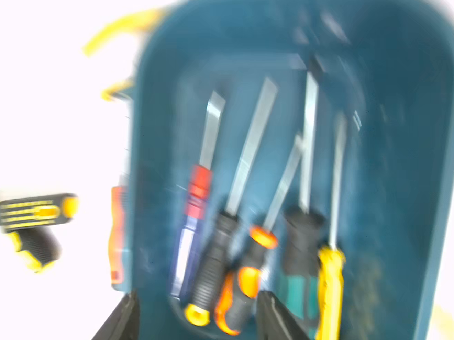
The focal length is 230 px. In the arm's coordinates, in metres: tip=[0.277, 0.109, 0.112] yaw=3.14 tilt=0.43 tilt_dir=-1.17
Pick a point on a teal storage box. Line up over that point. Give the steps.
Teal storage box: at (387, 49)
Spot straight below the gripper: (217, 234)
Gap right in the picture ≈ 0.102 m
Gap up in the picture ≈ 0.116 m
Picture right, in the arm's axes = (cos(yaw), sin(yaw)) = (cos(3.14), sin(3.14)) = (-1.000, 0.002)
Picture up, in the arm's axes = (-sin(yaw), cos(yaw)) = (-0.002, -1.000)
Move = gap right · picture right + gap up · picture up = 0.102 · (-1.000, 0.002) + 0.116 · (-0.002, -1.000) = (-0.102, -0.116) m
Goal = tip + move = (0.277, 0.109) + (-0.102, -0.116) = (0.175, -0.007) m
Distance to move = √((-0.102)² + (-0.116)²) = 0.154 m
Lined up already (within 0.02 m)? 0.154 ≥ 0.02, so no
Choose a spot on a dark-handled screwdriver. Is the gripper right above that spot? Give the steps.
Dark-handled screwdriver: at (305, 223)
Spot straight below the gripper: (217, 234)
Gap right in the picture ≈ 0.062 m
Gap up in the picture ≈ 0.016 m
Picture right, in the arm's axes = (cos(yaw), sin(yaw)) = (cos(3.14), sin(3.14)) = (-1.000, 0.002)
Picture up, in the arm's axes = (-sin(yaw), cos(yaw)) = (-0.002, -1.000)
Move = gap right · picture right + gap up · picture up = 0.062 · (-1.000, 0.002) + 0.016 · (-0.002, -1.000) = (-0.062, -0.016) m
Goal = tip + move = (0.277, 0.109) + (-0.062, -0.016) = (0.215, 0.093) m
Distance to move = √((-0.062)² + (-0.016)²) = 0.064 m
Lined up (within 0.02 m)? 0.064 ≥ 0.02, so no
